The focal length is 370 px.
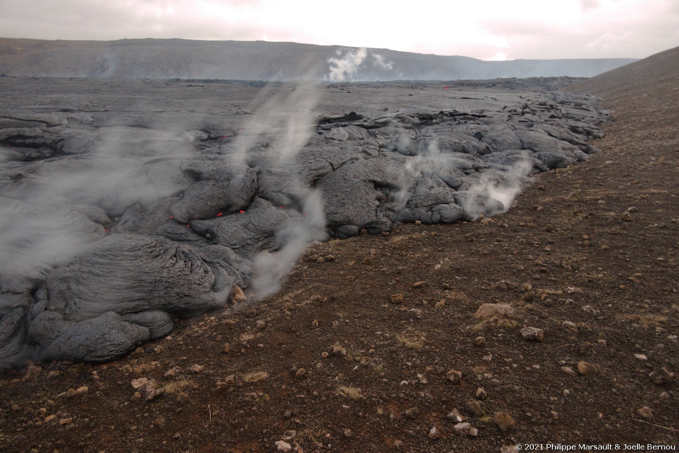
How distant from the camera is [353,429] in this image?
275 cm

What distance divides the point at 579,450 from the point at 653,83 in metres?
29.7

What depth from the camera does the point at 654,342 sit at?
3246mm

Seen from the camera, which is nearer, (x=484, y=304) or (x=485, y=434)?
(x=485, y=434)

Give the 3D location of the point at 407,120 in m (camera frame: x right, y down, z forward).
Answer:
(2.33, -3.60, 12.75)

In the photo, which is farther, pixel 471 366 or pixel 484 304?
pixel 484 304

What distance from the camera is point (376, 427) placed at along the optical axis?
2.75m

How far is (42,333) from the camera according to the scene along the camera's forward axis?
12.2 ft

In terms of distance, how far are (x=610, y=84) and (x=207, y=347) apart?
3741cm

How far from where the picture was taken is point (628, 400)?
8.91ft

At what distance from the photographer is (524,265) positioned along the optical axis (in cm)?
495

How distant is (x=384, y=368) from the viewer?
333 centimetres

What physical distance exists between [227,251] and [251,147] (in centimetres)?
373

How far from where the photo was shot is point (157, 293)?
428 cm

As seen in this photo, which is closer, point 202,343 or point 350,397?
point 350,397

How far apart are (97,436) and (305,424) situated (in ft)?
5.14

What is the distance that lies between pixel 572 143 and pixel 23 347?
13.6m

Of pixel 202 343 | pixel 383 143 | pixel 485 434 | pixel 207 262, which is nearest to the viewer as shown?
pixel 485 434

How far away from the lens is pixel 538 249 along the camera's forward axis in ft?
17.6

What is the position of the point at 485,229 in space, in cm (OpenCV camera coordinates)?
(250, 5, 640)

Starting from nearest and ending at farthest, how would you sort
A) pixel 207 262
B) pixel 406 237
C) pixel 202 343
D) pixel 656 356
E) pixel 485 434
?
pixel 485 434, pixel 656 356, pixel 202 343, pixel 207 262, pixel 406 237

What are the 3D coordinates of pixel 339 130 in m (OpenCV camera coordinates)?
(-0.01, -2.66, 10.34)

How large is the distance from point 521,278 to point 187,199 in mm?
5251
